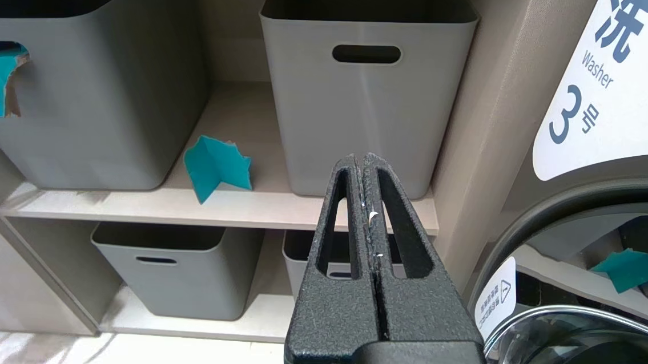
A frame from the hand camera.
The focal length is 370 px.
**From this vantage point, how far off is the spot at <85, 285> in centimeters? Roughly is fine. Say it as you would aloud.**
Eighty-three centimetres

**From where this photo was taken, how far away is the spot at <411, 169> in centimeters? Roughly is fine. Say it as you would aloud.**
Fifty-six centimetres

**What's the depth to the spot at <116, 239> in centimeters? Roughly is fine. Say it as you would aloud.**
Seventy-seven centimetres

